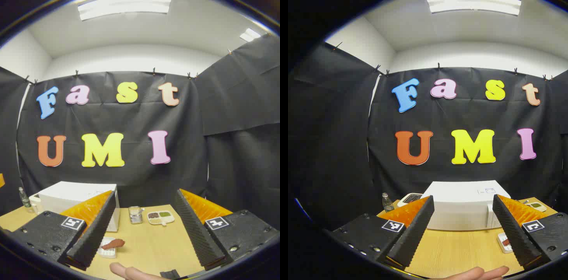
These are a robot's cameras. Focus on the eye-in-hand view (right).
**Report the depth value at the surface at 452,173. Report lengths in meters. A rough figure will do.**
about 0.88 meters

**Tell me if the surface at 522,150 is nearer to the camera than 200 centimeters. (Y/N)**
Y

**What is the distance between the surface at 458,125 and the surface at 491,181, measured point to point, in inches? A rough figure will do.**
about 21 inches

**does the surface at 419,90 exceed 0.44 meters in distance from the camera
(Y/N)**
Y

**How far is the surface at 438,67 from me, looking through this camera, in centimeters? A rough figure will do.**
about 102 centimeters

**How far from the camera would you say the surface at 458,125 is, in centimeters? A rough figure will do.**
about 93 centimeters

